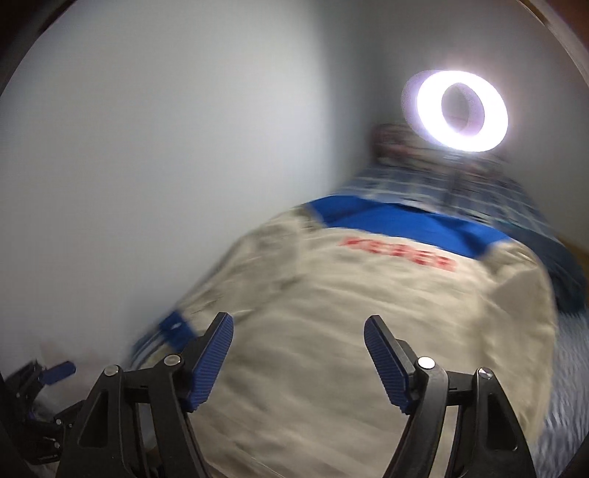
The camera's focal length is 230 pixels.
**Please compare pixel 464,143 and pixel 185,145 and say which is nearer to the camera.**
Pixel 185,145.

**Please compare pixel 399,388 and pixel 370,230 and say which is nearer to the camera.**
Pixel 399,388.

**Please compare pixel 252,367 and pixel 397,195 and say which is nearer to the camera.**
Pixel 252,367.

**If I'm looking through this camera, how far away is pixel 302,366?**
28.2cm.

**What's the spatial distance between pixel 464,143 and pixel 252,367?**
80.5cm.

